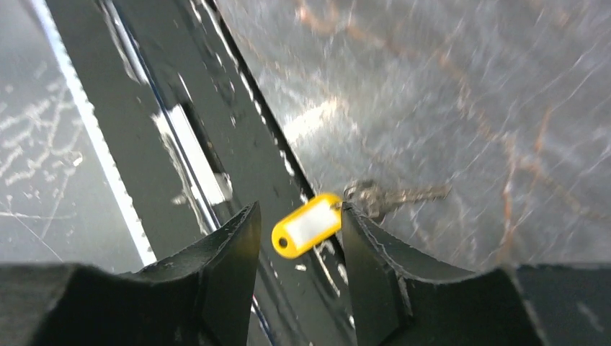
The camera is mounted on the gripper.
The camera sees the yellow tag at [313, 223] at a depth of 17.4 cm.
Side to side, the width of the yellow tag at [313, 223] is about 2.2 cm.
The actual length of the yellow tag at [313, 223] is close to 4.3 cm.
